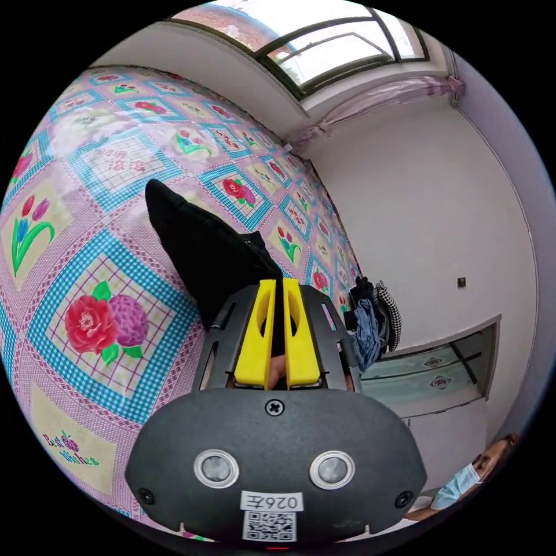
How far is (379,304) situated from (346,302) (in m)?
0.257

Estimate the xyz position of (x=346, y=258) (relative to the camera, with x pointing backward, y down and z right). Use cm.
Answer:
(-146.1, -23.8, 61.7)

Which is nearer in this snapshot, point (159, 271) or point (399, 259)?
point (159, 271)

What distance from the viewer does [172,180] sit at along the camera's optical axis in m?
0.321

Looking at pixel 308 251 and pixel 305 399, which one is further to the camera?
pixel 308 251

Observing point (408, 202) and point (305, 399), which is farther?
point (408, 202)

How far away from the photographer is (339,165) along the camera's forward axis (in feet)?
4.956

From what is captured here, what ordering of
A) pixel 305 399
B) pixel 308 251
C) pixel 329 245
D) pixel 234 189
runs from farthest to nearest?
pixel 329 245, pixel 308 251, pixel 234 189, pixel 305 399

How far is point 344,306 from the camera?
1.000 meters

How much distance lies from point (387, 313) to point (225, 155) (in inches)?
51.33

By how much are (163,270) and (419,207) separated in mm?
2007

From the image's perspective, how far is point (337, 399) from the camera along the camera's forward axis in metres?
0.048

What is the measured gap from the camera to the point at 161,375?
0.206 metres

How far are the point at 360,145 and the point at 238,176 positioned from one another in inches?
69.08

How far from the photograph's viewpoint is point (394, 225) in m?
1.358

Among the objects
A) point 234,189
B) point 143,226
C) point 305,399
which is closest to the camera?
point 305,399

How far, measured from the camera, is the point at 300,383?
62 millimetres

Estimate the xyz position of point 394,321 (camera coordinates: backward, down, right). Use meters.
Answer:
(-0.952, 0.266, 0.786)

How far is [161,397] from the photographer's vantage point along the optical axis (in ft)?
0.617

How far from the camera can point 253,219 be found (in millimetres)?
542

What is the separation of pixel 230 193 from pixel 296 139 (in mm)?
1411

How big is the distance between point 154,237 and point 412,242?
190.0cm

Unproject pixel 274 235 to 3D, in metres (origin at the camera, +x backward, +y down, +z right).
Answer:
(-0.612, -0.184, -0.028)
